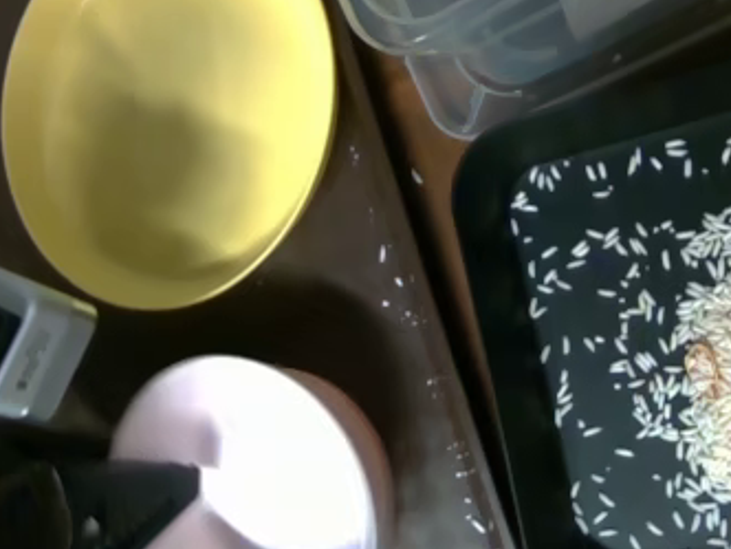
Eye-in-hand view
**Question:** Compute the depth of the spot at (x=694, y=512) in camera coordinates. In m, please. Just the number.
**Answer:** 0.243

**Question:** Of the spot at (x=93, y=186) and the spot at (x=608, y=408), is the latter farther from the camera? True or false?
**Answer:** False.

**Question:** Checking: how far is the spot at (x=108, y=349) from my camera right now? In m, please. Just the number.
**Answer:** 0.359

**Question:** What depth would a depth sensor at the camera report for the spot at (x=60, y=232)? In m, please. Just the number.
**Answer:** 0.354

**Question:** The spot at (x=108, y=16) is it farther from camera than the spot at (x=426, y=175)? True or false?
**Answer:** True.

